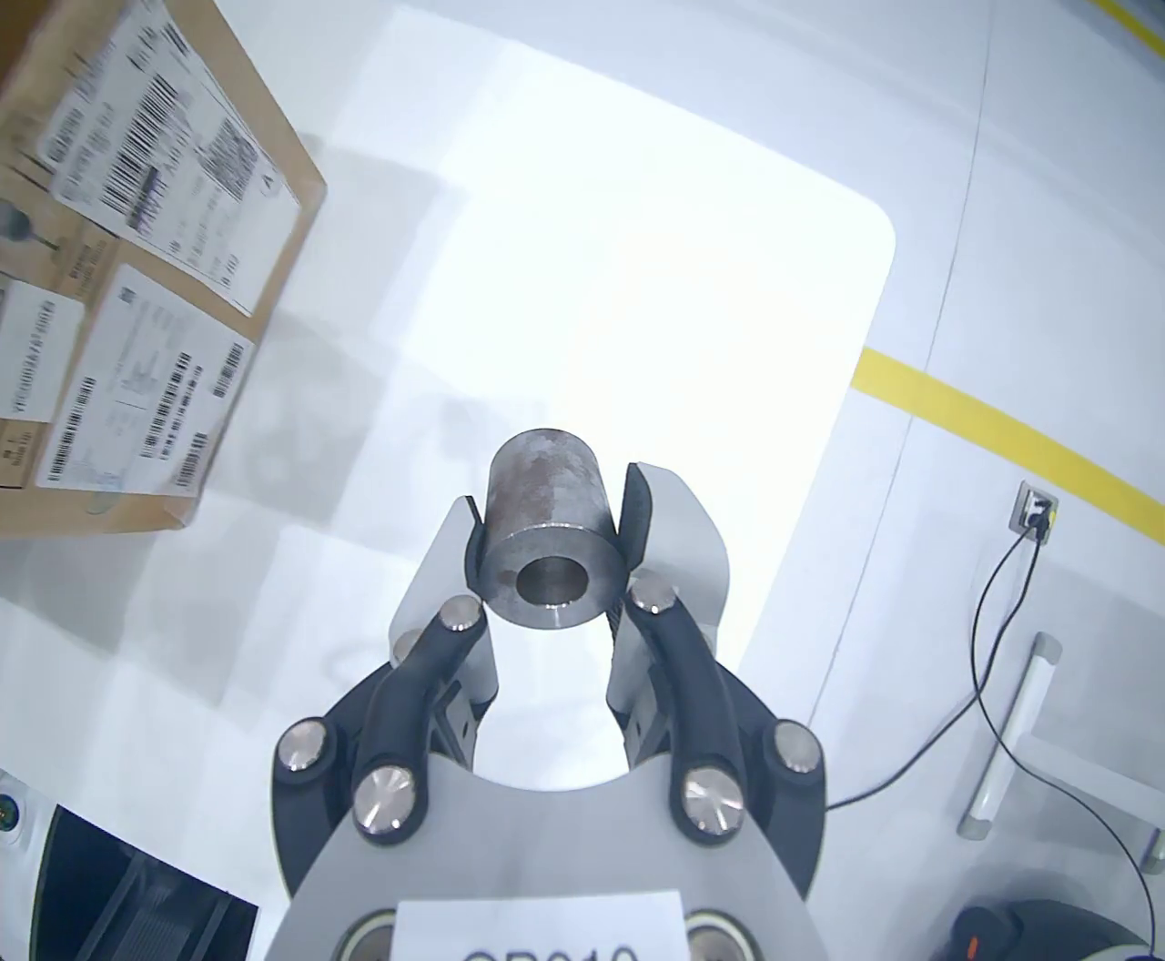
Prompt: How wide is the grey metal cylinder at (550,537) where the fingers would close on it? Answer in inches. Digits only.
Response: 1.3

Prompt: How long do you think the grey metal cylinder at (550,537) is? Answer in inches. Digits only.
Response: 2.1

Prompt: closer to camera: the box at (137,272) or the grey metal cylinder at (550,537)?
Response: grey metal cylinder

